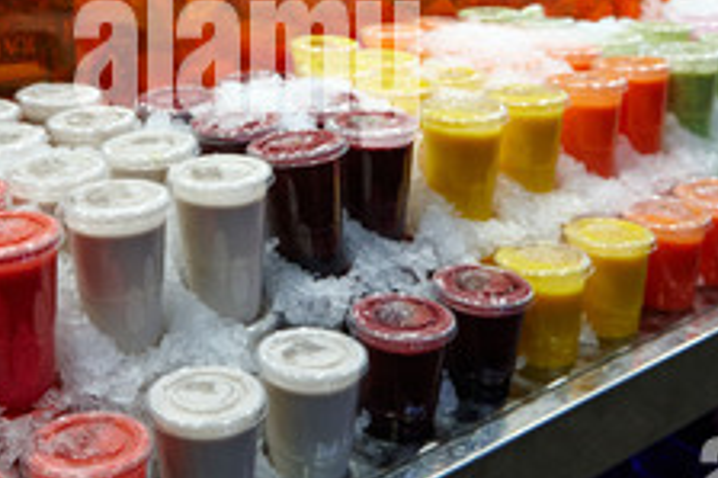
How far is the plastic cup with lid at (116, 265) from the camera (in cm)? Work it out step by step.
Opposite edges: (133, 178), (125, 353)
Actual span ~ 18.9 cm
Span in pixels = sqrt((133 - 125)**2 + (353 - 178)**2) = 175 px
Focal length ~ 1010 px
Distance = focal length * actual span / span in pixels = 1010 * 18.9 / 175 = 109.1 cm
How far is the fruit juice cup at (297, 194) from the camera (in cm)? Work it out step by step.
Opposite edges: (310, 128), (310, 273)
Actual span ~ 18.0 cm
Span in pixels = 273 - 128 = 145 px
Distance = focal length * actual span / span in pixels = 1010 * 18.0 / 145 = 125.4 cm
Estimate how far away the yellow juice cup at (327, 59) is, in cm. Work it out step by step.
Opposite edges: (288, 52), (354, 57)
Actual span ~ 10.9 cm
Span in pixels = sqrt((354 - 288)**2 + (57 - 52)**2) = 66 px
Distance = focal length * actual span / span in pixels = 1010 * 10.9 / 66 = 166.8 cm
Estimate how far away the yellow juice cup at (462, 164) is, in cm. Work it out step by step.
Opposite edges: (462, 93), (462, 217)
Actual span ~ 17.4 cm
Span in pixels = 217 - 93 = 124 px
Distance = focal length * actual span / span in pixels = 1010 * 17.4 / 124 = 141.7 cm
